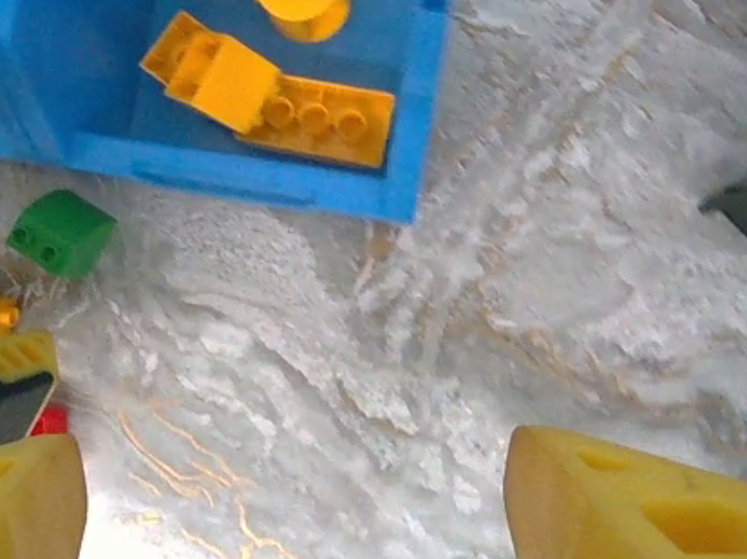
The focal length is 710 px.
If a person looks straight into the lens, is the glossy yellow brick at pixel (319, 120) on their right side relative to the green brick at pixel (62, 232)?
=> No
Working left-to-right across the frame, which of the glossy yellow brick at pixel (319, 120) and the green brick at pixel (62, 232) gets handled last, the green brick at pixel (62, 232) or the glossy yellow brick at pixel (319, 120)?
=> The glossy yellow brick
